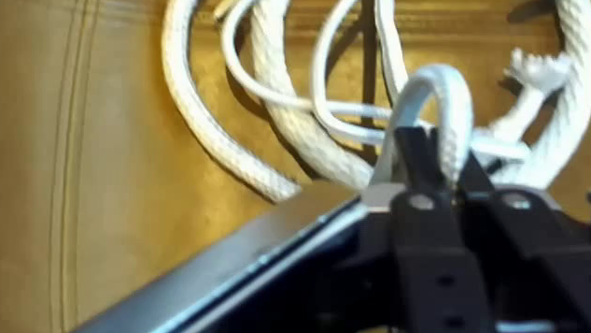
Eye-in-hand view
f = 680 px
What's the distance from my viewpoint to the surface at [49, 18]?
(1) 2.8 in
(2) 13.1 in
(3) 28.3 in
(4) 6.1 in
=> 2
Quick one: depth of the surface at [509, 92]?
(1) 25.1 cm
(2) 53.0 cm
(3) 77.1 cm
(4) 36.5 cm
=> 4
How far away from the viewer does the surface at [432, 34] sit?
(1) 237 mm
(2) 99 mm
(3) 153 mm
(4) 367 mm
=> 4
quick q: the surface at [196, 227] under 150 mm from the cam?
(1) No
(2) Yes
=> 1
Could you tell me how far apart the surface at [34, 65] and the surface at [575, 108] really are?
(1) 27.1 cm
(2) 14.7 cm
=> 1
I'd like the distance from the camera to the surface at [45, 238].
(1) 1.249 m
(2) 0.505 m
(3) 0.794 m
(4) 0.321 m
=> 4
